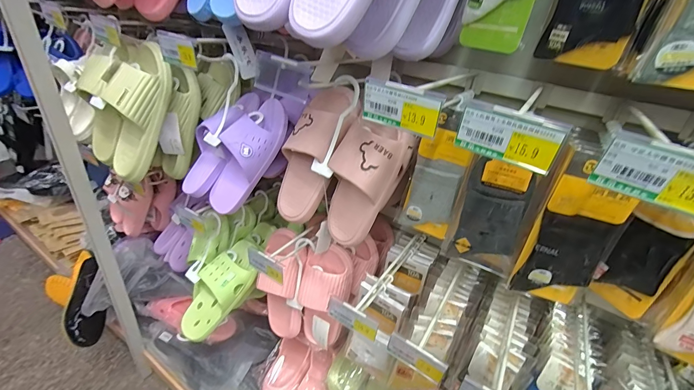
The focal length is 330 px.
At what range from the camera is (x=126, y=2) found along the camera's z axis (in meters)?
0.582

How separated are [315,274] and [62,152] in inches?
21.63

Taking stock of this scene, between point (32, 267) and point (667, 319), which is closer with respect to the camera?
point (667, 319)

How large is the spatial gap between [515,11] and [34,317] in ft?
5.515

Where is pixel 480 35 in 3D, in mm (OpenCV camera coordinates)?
(181, -218, 449)

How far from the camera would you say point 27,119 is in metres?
1.110

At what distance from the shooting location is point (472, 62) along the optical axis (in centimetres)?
59.9

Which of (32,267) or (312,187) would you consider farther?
(32,267)

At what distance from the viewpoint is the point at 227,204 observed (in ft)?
2.047

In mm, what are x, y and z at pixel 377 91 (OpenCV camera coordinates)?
(30, -102, 324)

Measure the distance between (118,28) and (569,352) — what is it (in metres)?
0.934

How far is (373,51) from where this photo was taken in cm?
39.8

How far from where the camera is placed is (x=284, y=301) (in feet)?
2.397

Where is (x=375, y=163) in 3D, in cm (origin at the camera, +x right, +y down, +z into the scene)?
(4.4, -4.7, 49.9)

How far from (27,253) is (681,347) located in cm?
208.7

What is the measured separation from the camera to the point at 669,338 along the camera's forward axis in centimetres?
43.3

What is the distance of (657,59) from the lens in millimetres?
320

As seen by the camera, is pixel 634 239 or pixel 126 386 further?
pixel 126 386

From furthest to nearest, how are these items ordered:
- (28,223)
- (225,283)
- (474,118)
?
(28,223)
(225,283)
(474,118)

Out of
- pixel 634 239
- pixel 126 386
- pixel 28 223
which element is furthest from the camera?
pixel 28 223

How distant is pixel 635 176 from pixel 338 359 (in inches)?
29.75

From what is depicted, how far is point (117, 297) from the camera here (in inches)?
35.69

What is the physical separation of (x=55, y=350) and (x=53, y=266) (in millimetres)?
328
